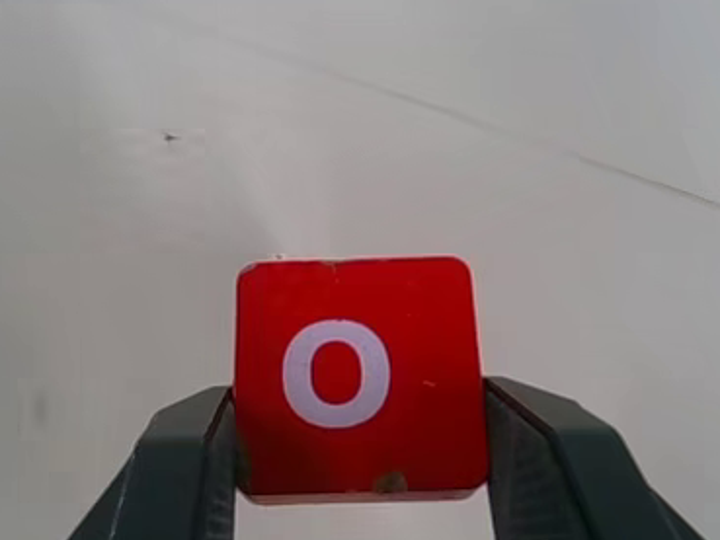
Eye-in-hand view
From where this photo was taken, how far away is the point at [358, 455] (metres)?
0.094 m
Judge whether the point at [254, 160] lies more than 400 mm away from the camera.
nope
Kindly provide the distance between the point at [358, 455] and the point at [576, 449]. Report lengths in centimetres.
3.0 cm
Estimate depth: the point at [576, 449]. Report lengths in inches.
2.9 in
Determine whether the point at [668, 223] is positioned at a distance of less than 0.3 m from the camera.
yep
